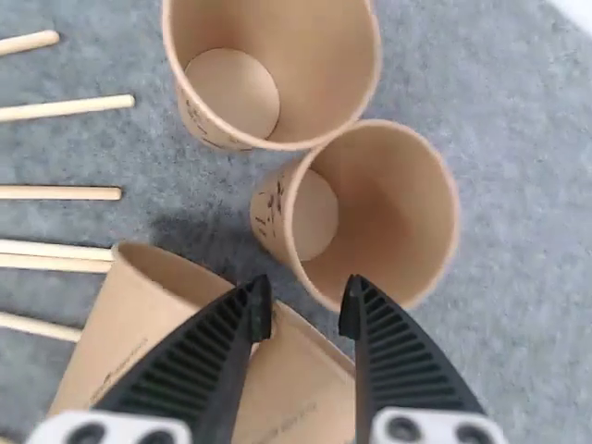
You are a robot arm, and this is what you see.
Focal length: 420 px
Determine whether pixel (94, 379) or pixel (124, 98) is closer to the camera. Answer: pixel (94, 379)
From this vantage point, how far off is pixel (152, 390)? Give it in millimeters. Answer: 87
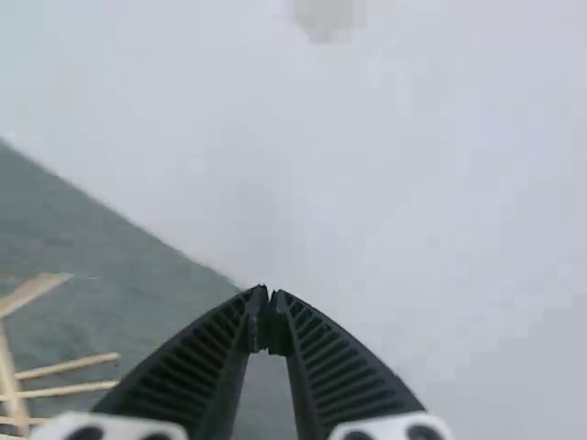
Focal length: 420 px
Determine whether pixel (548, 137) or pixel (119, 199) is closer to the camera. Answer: pixel (548, 137)
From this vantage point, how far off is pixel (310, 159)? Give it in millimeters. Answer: 504
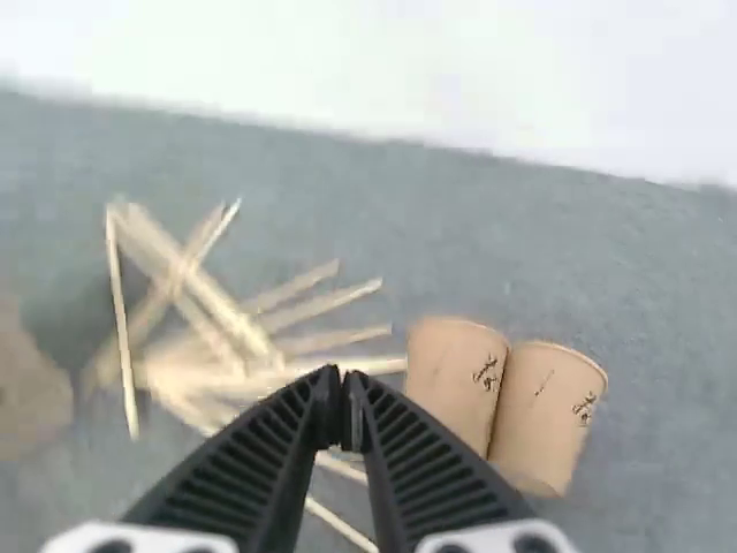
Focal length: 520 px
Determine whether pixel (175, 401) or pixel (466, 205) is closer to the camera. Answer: pixel (175, 401)
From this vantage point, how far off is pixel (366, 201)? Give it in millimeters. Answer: 472
